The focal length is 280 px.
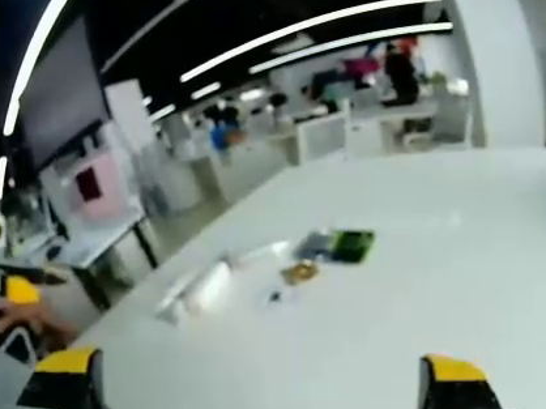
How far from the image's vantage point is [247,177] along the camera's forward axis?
307.9 centimetres

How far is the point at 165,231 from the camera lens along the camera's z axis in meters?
3.32

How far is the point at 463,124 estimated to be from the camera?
1.64 meters

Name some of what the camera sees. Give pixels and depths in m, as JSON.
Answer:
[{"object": "green packet", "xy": [352, 247], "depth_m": 0.537}]

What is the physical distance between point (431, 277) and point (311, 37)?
5.05 meters

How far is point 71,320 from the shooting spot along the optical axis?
1286 millimetres

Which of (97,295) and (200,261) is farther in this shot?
(97,295)

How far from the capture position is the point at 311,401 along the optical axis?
25.8 centimetres

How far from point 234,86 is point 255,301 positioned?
16.464ft

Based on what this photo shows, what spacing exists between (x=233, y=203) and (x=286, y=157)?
0.94m

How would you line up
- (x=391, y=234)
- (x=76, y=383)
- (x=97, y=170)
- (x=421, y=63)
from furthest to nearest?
(x=421, y=63) → (x=97, y=170) → (x=391, y=234) → (x=76, y=383)

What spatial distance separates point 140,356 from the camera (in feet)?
1.30

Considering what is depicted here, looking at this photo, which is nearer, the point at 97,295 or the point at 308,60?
the point at 97,295

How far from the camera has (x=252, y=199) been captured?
3.455ft

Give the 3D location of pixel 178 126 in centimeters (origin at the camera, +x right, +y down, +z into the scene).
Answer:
(-173.5, -148.6, 481.3)

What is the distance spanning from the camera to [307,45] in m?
4.38

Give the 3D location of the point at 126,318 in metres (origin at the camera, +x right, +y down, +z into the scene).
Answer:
(-0.333, 0.252, 0.526)

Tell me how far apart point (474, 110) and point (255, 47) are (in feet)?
12.55
